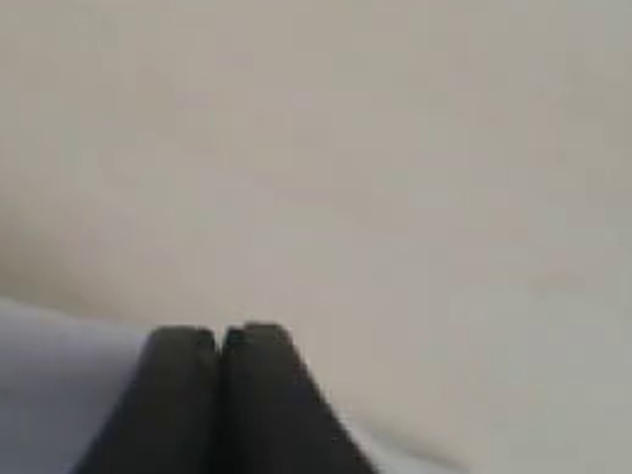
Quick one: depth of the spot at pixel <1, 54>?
0.142m

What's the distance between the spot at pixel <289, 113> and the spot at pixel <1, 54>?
0.036m

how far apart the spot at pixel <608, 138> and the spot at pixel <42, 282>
0.071m

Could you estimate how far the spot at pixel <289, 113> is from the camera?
0.147m

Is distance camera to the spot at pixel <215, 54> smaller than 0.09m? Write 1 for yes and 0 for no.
0

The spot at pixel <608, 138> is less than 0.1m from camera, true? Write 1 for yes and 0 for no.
0

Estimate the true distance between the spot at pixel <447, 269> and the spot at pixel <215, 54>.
0.038m

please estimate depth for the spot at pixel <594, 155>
0.152m

